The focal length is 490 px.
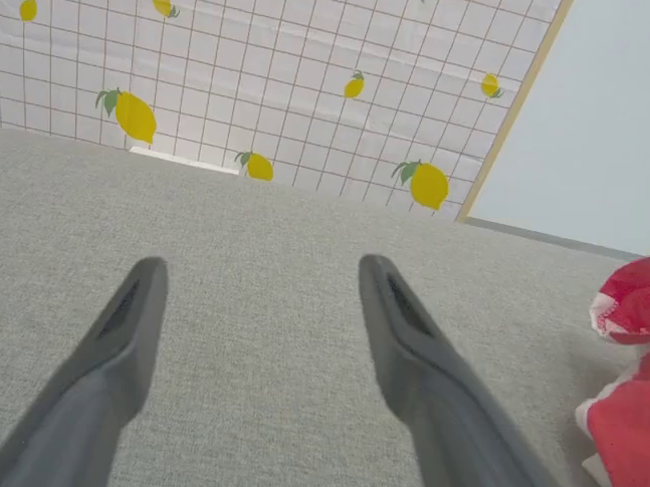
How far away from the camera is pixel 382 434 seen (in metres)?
0.246

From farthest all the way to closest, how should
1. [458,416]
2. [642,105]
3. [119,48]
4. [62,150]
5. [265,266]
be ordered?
[642,105] → [119,48] → [62,150] → [265,266] → [458,416]

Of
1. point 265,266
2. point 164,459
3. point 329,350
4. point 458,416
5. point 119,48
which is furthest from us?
point 119,48

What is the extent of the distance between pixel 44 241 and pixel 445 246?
1.040ft

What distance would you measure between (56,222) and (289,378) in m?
0.192

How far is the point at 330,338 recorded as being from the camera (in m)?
0.291

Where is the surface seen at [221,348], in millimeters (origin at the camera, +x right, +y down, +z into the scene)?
(-56, 57, 259)

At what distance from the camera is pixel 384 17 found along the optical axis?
854 mm

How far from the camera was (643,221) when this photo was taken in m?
1.294

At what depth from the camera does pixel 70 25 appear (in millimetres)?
805

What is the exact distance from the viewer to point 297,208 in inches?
16.67

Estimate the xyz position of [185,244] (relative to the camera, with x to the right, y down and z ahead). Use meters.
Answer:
(-0.096, 0.000, 0.326)

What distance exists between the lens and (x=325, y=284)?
0.333m

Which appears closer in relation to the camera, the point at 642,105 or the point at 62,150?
the point at 62,150

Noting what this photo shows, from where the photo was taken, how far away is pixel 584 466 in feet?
0.884

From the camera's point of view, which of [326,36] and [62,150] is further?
[326,36]

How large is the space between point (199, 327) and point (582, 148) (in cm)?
113.4

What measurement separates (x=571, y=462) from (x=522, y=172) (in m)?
1.018

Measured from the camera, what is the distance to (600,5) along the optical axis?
101.3 cm

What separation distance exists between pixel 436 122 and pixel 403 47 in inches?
6.05

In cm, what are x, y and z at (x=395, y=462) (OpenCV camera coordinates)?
(3.2, 10.2, 23.6)

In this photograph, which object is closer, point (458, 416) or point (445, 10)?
point (458, 416)

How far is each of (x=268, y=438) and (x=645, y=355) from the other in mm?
222
